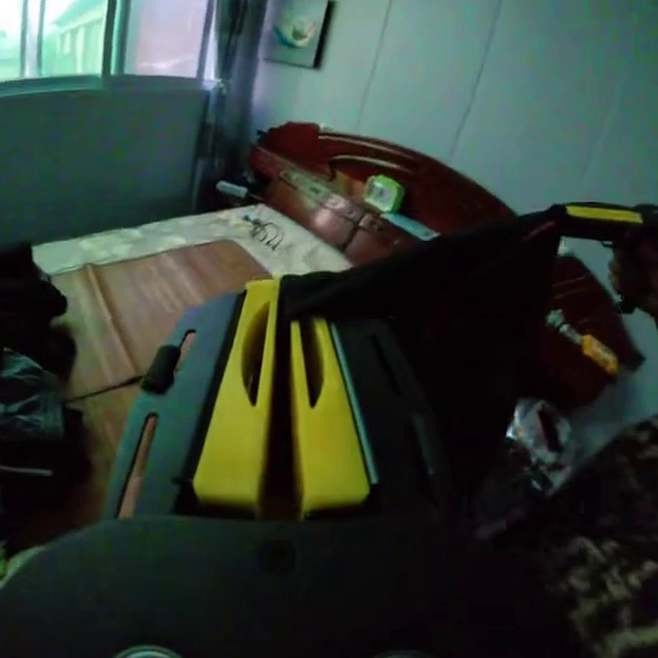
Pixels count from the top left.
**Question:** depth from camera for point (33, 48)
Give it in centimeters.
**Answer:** 127.5 centimeters

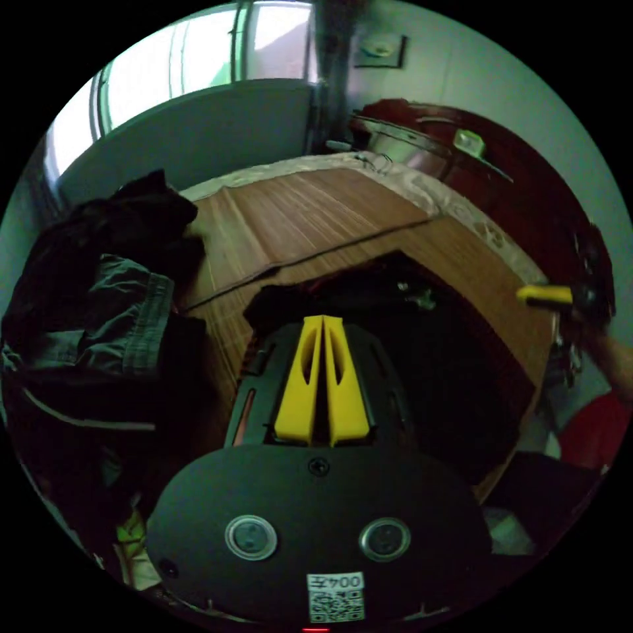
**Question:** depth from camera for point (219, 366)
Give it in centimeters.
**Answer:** 41.7 centimeters

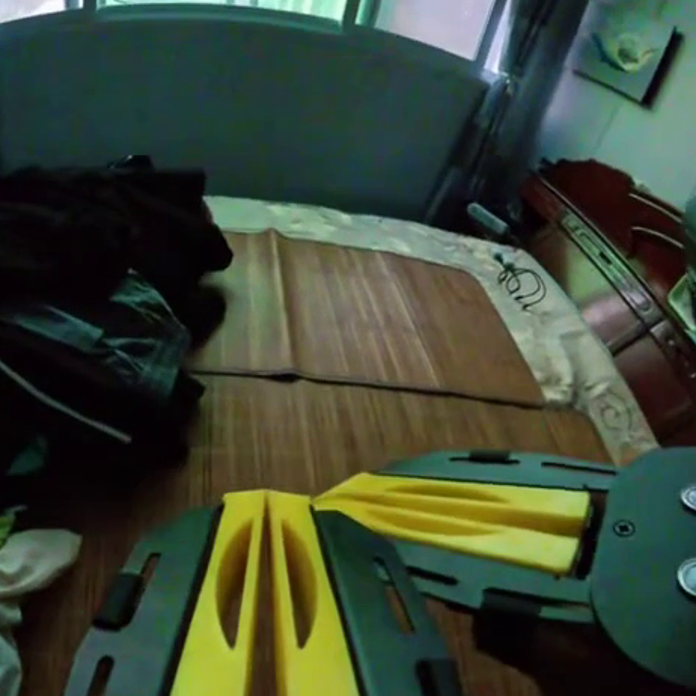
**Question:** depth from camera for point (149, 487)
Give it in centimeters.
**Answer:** 82.5 centimeters

